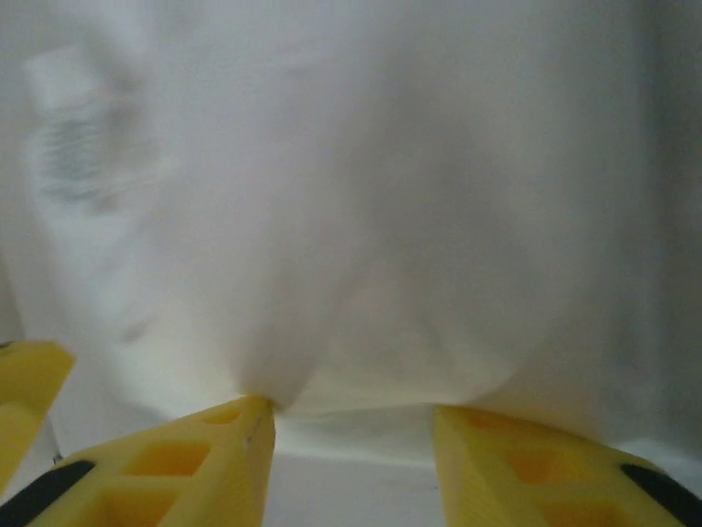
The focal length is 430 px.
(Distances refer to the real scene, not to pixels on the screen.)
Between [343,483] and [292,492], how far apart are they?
0.040m

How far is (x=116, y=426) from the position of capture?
37.3cm

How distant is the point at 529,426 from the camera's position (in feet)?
0.254

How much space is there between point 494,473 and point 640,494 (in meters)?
0.019

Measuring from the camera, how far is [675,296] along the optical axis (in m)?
0.080

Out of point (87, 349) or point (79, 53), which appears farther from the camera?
point (87, 349)

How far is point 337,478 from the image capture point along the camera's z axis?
16.5 centimetres

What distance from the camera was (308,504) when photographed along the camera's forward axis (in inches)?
7.21

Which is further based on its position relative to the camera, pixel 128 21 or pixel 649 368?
pixel 128 21

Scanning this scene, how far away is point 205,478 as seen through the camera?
0.061 m

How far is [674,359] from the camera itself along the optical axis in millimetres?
82

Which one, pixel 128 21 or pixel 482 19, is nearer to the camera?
pixel 482 19

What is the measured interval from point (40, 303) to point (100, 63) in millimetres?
363

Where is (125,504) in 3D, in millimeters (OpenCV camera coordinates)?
(-32, 34, 60)

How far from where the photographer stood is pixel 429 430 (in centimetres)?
10.6

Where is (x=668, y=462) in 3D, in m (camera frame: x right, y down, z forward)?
(0.064, 0.040, 0.085)

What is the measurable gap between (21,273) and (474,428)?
1.992 ft
